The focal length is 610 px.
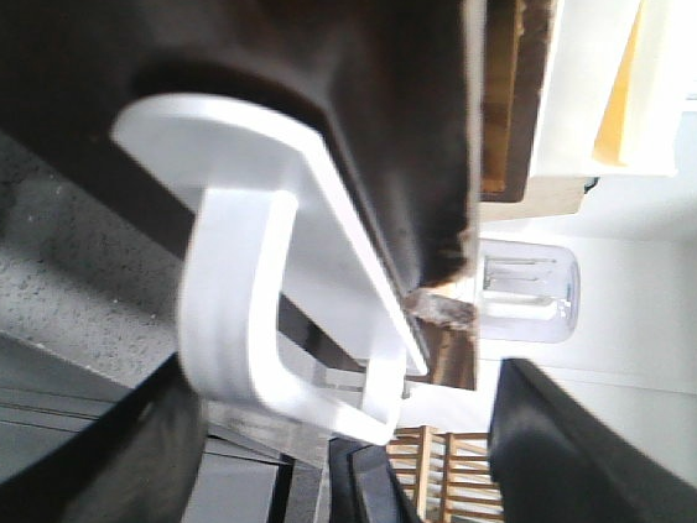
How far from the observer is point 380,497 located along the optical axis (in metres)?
0.38

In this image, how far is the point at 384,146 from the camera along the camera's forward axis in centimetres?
8.4

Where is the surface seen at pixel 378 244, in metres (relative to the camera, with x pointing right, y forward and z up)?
(0.005, 0.112, 0.003)

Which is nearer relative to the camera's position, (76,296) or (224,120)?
(224,120)

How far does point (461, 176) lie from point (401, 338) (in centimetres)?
7.3

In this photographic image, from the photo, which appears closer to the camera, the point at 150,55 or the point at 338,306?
the point at 150,55

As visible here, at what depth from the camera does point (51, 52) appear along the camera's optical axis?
7.1 centimetres

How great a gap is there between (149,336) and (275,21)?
298 millimetres

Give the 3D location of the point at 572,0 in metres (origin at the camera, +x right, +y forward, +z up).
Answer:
(0.082, 0.219, 0.096)

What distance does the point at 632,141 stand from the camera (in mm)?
301

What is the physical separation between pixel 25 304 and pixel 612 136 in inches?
10.82

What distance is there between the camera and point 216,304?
7.2 cm

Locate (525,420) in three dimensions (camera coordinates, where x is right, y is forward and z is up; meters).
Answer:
(0.029, 0.101, -0.026)

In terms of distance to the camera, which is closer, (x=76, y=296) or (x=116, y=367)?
(x=76, y=296)

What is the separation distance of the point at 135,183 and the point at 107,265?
20.2cm

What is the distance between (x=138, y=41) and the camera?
6.7 centimetres

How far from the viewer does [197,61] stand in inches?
2.70

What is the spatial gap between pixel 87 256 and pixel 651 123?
0.27 metres

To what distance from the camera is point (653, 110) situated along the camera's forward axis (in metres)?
0.28

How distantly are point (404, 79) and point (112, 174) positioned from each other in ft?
0.18

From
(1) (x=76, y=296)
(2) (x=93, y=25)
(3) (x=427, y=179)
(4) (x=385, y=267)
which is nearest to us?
(2) (x=93, y=25)

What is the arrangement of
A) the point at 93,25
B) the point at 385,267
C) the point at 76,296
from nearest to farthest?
the point at 93,25, the point at 385,267, the point at 76,296

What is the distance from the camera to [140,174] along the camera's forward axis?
9.9 centimetres
